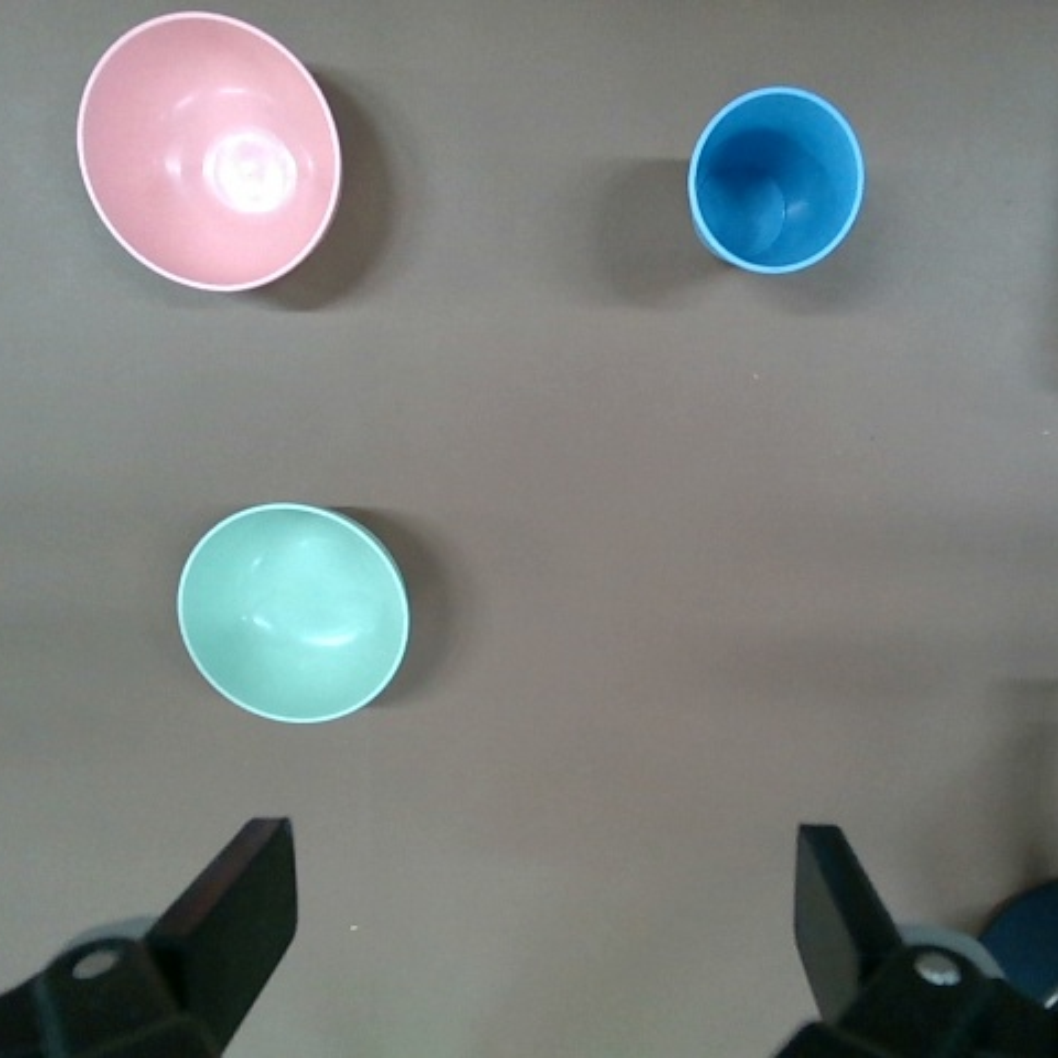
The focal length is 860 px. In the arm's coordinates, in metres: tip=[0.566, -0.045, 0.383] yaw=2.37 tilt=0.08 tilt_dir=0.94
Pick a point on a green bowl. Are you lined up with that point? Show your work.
Green bowl: at (292, 600)
Going straight down, the gripper lands at: (578, 505)
Gap right in the image ≈ -0.185 m
Gap up in the image ≈ -0.058 m
Image right, in the arm's axes = (cos(yaw), sin(yaw)) = (cos(2.37), sin(2.37)) = (-0.717, 0.697)
Image up, in the arm's axes = (-sin(yaw), cos(yaw)) = (-0.697, -0.717)
Move = gap right × image right + gap up × image up = -0.185 × (-0.717, 0.697) + (-0.058) × (-0.697, -0.717) = (0.173, -0.087) m
New position = tip + move = (0.566, -0.045) + (0.173, -0.087) = (0.739, -0.132) m
Distance to move = √(0.173² + (-0.087)²) = 0.194 m
Lined up (within 0.02 m)? 0.194 ≥ 0.02, so no
